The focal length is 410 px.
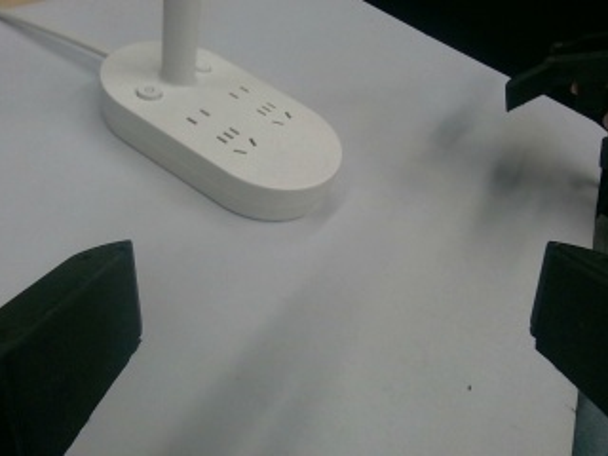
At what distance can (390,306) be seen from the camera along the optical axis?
0.25 m

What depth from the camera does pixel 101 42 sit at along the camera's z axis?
13.31 inches

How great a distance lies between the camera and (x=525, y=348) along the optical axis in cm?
25.8

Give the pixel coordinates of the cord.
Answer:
(37,27)

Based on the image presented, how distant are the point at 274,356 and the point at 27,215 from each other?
15.4cm

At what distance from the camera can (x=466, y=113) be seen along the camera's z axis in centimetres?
43.3

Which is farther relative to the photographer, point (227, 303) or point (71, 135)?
point (71, 135)

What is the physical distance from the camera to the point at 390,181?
32.6 cm

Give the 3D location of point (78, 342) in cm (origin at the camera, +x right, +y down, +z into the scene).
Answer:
(-3.8, 1.9, 6.8)

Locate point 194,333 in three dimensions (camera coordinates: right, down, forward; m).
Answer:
(-0.055, 0.053, 0.206)

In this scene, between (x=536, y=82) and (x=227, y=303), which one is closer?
(x=227, y=303)

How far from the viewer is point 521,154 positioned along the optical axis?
409 mm

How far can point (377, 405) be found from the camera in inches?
8.21

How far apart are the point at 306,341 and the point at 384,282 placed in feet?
0.22

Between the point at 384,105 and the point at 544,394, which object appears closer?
the point at 544,394

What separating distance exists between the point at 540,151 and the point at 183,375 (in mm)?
405

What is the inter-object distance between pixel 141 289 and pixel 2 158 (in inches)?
4.81

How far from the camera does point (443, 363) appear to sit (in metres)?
0.23
